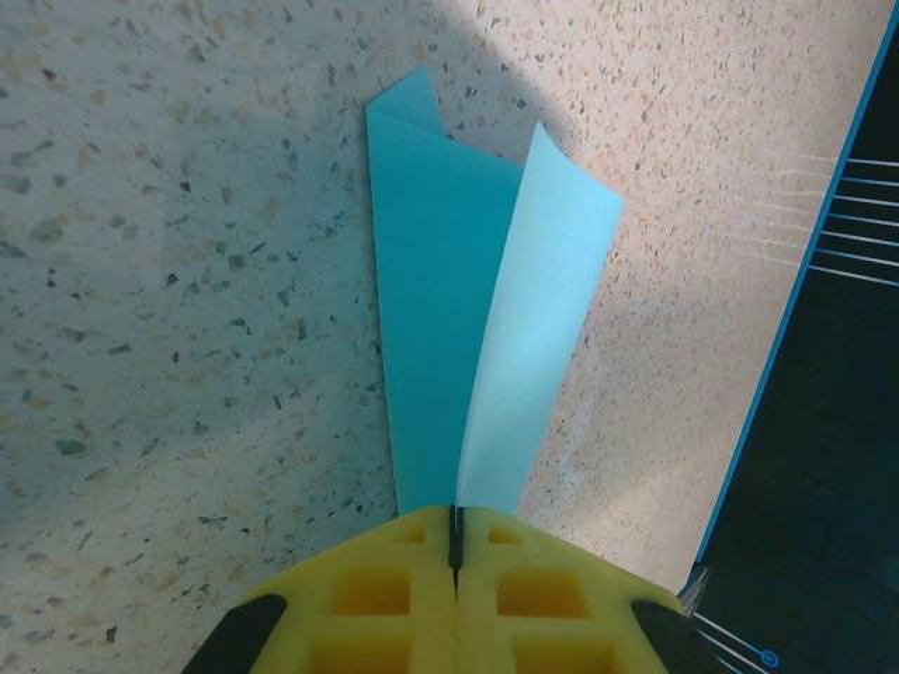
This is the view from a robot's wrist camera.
distance camera the paper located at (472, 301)
~14.8 centimetres
